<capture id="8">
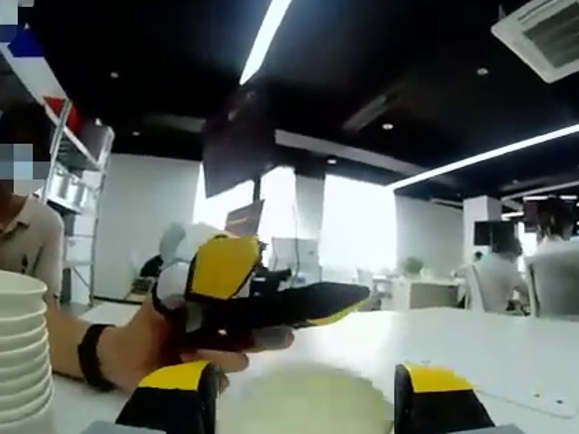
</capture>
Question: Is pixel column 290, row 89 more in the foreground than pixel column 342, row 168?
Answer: yes

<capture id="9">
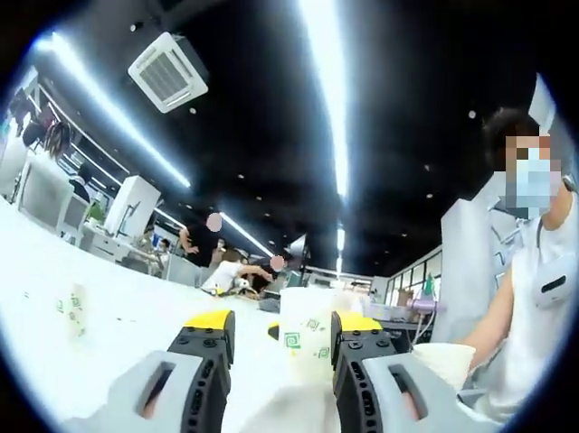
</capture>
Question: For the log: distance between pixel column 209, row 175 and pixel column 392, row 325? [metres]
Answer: roughly 4.16 m

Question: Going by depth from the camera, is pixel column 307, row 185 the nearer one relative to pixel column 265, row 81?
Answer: no

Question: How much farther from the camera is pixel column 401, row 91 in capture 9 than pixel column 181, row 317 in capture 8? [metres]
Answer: 1.05 m

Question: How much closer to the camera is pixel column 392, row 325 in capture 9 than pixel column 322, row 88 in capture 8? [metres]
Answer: 0.84 m

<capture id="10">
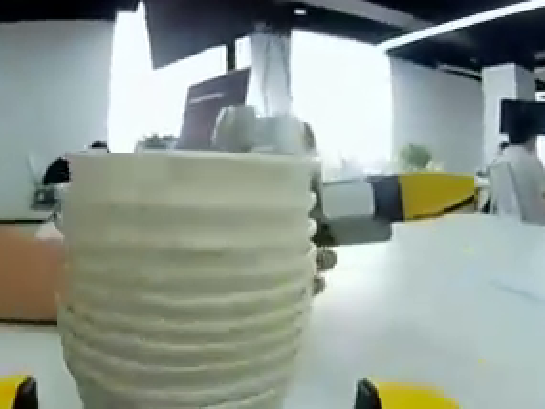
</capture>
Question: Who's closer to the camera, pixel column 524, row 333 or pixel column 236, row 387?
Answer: pixel column 236, row 387

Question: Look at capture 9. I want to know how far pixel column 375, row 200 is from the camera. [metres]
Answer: roughly 3.02 m

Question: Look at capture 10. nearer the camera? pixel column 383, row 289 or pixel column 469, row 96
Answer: pixel column 383, row 289

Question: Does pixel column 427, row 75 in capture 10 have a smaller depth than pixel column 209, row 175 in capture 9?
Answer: no

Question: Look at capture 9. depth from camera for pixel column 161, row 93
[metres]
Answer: roughly 1.52 m

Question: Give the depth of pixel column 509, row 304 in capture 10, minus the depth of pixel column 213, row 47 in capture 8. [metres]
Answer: -2.07 m

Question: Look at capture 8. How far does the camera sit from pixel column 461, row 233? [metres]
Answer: roughly 6.16 m

